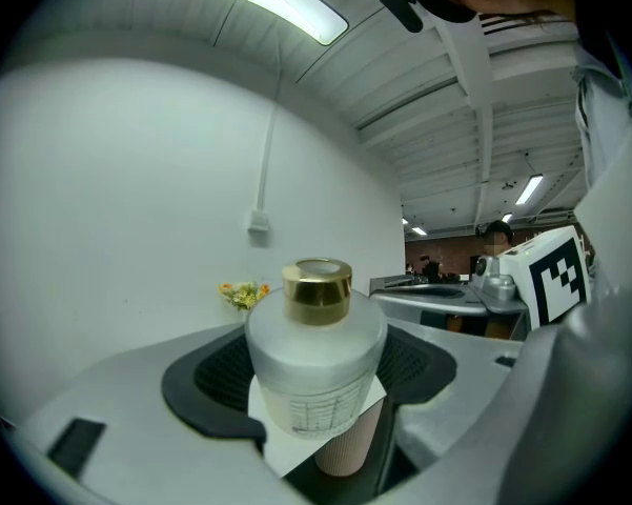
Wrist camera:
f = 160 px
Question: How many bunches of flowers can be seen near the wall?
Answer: There is one bunch of flowers.

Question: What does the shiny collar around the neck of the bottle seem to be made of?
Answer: Gold-coloured metal

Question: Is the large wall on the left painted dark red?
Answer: No, the wall on the left is white.

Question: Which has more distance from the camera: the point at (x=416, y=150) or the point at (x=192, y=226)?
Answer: The point at (x=416, y=150).

